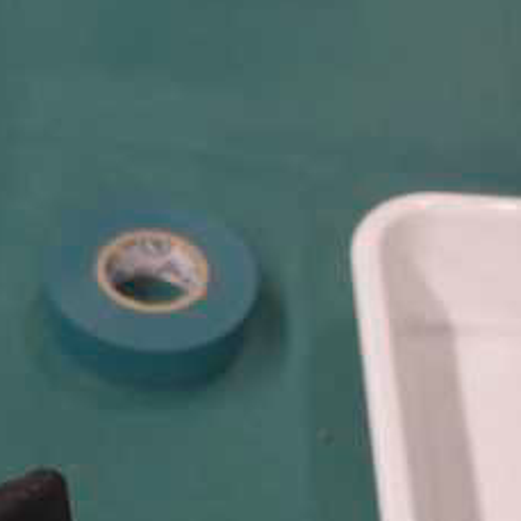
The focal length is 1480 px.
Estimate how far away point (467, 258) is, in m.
0.49
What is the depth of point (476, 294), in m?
0.50
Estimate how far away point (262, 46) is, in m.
0.58
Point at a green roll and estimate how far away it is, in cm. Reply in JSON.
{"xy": [149, 285], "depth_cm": 48.9}
